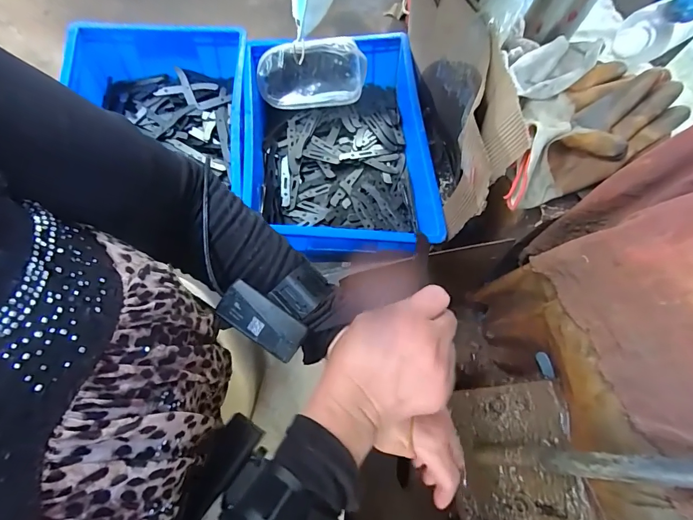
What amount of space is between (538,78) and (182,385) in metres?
0.485

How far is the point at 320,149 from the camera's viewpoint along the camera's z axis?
70.7 centimetres

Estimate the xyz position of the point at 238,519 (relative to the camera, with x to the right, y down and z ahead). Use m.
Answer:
(-0.066, 0.158, 0.230)

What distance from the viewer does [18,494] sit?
0.513 feet

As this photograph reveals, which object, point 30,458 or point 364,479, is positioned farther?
point 364,479

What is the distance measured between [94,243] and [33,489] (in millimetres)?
127

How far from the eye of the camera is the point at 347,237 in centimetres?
55.3

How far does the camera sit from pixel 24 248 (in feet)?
0.580

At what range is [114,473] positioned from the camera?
0.181 meters

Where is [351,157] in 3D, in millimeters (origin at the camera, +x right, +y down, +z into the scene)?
(8, -186, 694)

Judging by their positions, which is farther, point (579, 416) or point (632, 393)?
point (579, 416)

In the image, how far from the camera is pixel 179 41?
0.710m

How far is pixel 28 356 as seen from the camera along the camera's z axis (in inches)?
6.62

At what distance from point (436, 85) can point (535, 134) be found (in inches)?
10.64

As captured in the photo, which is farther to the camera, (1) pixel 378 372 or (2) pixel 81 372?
(1) pixel 378 372

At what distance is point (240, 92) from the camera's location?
64.4 cm

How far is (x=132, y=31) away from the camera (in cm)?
68.1

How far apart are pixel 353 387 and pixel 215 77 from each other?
0.728 m

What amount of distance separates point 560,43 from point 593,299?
0.298m

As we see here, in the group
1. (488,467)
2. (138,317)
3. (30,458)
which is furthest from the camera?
(488,467)

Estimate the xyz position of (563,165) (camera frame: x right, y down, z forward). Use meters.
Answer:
(0.240, -0.105, 0.428)

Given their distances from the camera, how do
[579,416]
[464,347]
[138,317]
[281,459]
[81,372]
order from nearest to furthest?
[81,372] → [138,317] → [281,459] → [579,416] → [464,347]

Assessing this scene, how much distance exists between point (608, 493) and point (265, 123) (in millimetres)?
723
